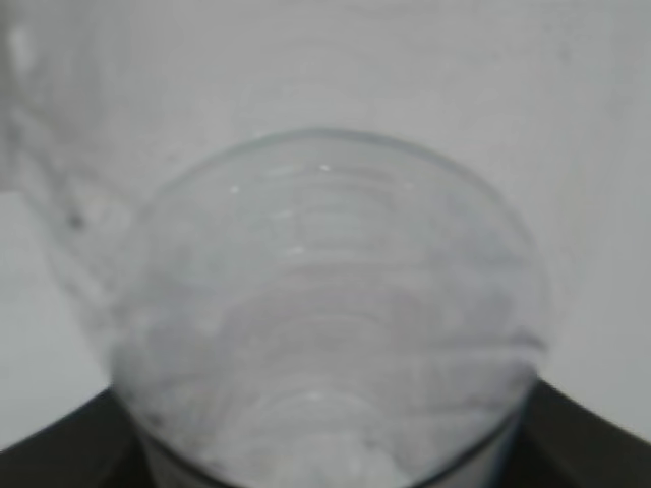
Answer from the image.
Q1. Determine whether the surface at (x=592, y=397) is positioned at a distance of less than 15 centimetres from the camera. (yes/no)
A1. No.

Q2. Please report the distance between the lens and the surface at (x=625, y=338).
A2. 33.6 centimetres.

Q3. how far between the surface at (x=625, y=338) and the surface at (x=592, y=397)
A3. 5.1 centimetres.

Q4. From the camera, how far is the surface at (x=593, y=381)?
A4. 35.2 centimetres.

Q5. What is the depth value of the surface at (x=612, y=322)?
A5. 34.0 centimetres.

